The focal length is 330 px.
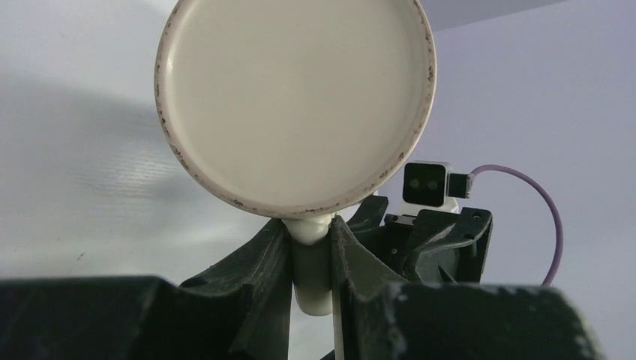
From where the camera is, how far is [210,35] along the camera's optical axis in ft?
0.351

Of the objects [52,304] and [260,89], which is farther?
[260,89]

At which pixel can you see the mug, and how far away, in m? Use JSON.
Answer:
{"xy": [296, 105], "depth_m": 0.106}

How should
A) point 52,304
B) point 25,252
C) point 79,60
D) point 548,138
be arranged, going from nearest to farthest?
1. point 52,304
2. point 25,252
3. point 79,60
4. point 548,138

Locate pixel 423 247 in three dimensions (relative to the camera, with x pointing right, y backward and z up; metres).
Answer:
(0.058, -0.187, -0.037)

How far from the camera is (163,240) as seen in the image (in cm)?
28.7

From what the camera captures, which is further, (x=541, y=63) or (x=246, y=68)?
(x=541, y=63)

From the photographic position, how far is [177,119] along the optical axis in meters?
0.108

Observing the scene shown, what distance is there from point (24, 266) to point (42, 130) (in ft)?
0.288

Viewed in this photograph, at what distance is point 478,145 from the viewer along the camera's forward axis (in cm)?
74.2

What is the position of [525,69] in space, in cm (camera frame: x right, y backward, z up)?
(44.9, -71.2, 25.3)

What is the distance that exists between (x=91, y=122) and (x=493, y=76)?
0.782 m

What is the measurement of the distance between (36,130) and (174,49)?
0.563ft

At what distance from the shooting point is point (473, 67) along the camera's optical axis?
76.4 cm

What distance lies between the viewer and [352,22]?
0.346 feet

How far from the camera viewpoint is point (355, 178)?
0.105m

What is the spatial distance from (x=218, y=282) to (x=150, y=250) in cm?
24.5

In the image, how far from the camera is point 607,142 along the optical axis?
632 mm
